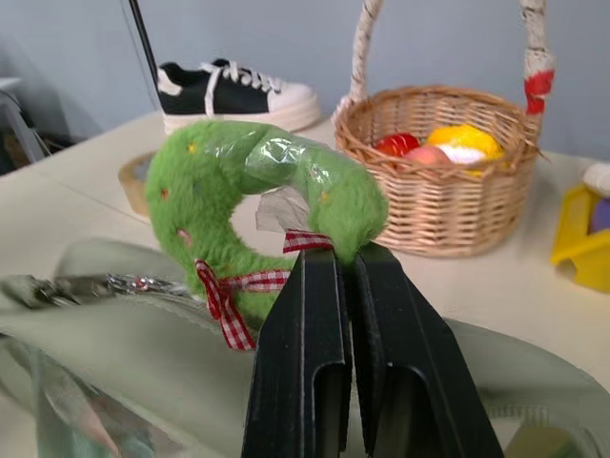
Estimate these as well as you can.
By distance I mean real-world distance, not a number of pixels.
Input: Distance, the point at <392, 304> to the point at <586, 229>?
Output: 33.6 centimetres
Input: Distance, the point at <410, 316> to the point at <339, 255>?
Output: 2.7 centimetres
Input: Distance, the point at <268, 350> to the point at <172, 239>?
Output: 6.4 centimetres
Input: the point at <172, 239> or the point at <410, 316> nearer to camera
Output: the point at <410, 316>
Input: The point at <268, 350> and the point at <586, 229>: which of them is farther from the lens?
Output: the point at <586, 229>
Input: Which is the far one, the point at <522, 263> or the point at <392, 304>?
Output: the point at <522, 263>
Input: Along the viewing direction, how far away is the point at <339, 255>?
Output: 8.9 centimetres
